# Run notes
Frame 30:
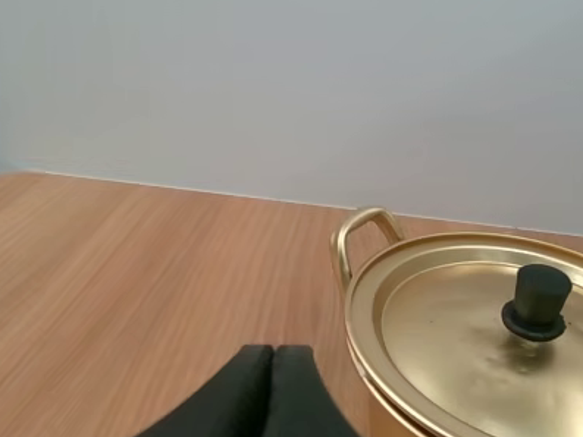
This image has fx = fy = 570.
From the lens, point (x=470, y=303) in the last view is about 266 mm away.
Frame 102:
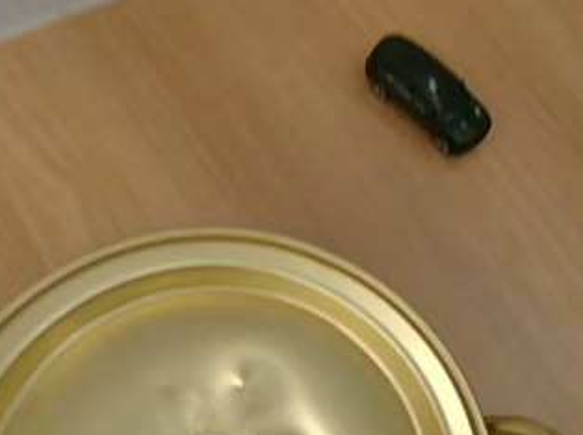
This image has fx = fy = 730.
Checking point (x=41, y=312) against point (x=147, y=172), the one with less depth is point (x=41, y=312).
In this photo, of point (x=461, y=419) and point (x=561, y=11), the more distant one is point (x=561, y=11).
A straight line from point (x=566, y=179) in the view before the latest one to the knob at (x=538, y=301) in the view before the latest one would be 265 mm long.
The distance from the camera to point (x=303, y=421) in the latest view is 217 mm.
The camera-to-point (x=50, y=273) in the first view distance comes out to 402 mm.
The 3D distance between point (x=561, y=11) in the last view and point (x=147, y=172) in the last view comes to 238 mm.
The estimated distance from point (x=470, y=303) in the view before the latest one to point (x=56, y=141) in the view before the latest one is 404 mm.
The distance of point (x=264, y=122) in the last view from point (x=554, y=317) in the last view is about 161 mm.
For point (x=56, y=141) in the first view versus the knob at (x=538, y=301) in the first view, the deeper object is point (x=56, y=141) in the first view.
